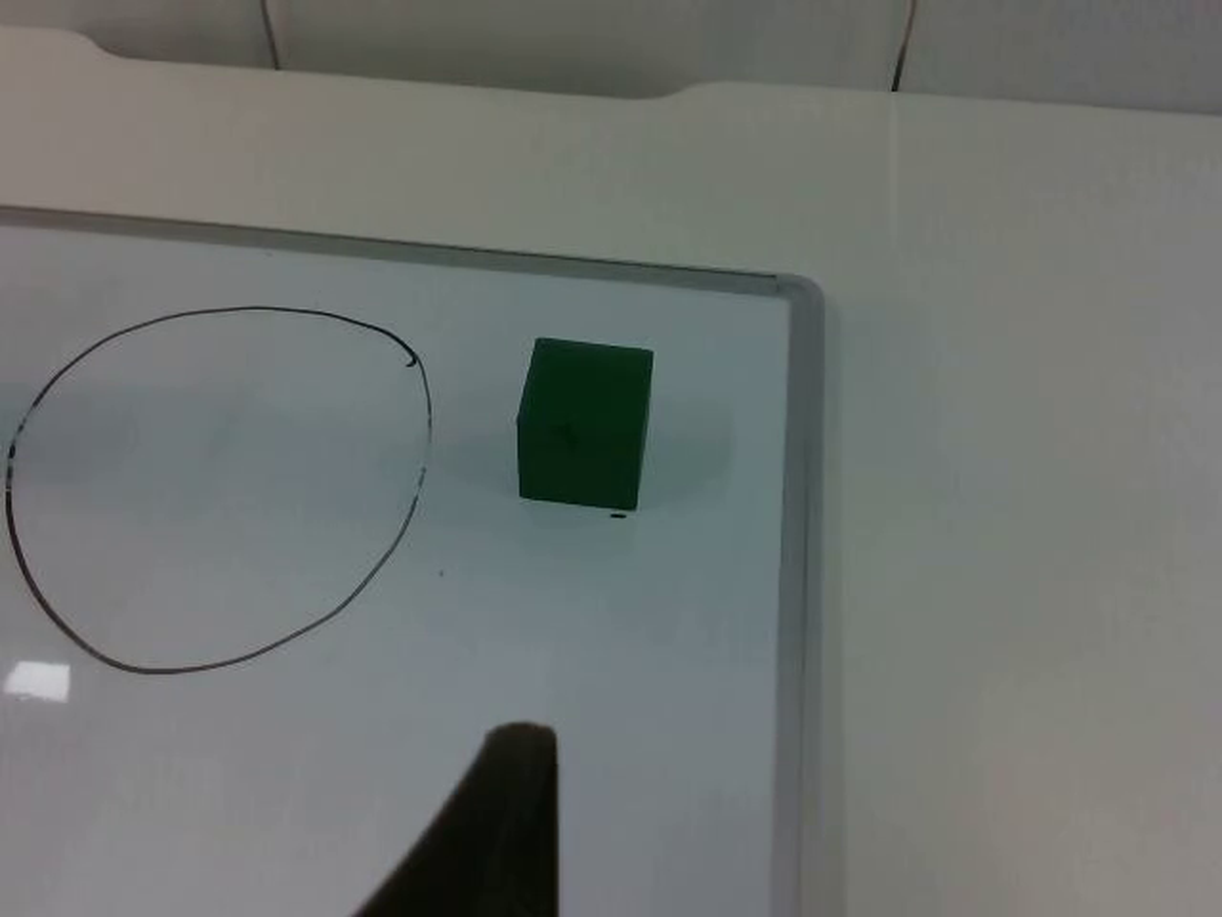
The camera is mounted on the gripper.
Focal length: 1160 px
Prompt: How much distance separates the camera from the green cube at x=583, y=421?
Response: 446 mm.

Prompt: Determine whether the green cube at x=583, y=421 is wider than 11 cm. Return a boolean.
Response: false

